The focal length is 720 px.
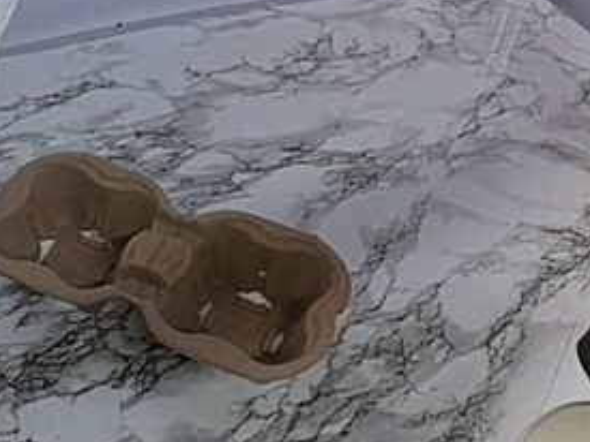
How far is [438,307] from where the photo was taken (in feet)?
1.498

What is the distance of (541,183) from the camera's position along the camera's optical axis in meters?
0.558

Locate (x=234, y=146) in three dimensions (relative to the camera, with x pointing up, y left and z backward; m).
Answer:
(0.055, 0.044, -0.533)

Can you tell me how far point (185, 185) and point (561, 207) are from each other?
11.33 inches

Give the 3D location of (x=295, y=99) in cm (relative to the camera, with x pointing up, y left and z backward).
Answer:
(9.8, 0.0, -58.2)

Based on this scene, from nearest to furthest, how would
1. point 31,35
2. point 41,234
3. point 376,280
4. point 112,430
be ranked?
point 112,430 < point 41,234 < point 376,280 < point 31,35

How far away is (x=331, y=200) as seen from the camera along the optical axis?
510mm

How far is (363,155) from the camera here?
0.547 meters

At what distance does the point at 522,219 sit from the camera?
1.724 ft

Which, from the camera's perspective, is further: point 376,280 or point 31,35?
point 31,35

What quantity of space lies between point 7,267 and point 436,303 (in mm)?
263

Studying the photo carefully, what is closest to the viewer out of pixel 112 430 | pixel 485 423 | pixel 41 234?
pixel 112 430

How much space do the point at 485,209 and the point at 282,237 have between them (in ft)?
0.608

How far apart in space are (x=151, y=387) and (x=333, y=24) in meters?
0.419

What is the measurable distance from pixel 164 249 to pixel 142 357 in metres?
0.062

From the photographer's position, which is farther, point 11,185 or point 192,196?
point 192,196

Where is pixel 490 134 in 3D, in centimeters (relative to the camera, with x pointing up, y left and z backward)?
(7.2, -16.5, -59.4)

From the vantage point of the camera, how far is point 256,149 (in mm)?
534

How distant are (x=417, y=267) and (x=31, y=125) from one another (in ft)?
0.983

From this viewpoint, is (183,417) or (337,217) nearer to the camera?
(183,417)

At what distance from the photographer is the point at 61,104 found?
538 millimetres

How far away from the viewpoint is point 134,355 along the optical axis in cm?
39.9

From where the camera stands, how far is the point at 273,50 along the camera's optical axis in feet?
2.064
